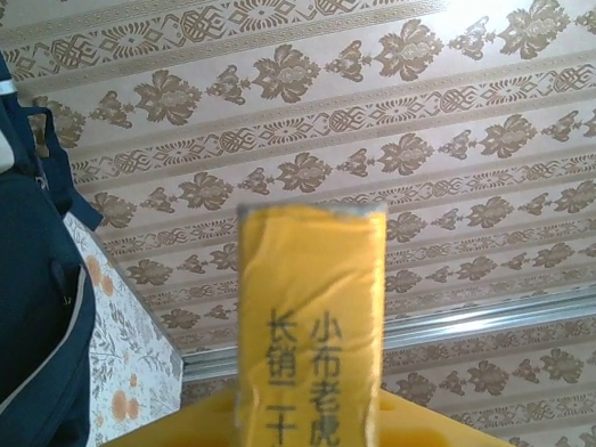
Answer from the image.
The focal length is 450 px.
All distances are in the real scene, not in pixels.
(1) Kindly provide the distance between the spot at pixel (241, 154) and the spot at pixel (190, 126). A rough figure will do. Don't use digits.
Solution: Seventy-one millimetres
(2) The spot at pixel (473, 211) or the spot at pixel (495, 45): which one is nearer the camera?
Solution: The spot at pixel (495, 45)
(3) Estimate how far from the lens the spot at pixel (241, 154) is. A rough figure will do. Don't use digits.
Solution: Five hundred sixty-four millimetres
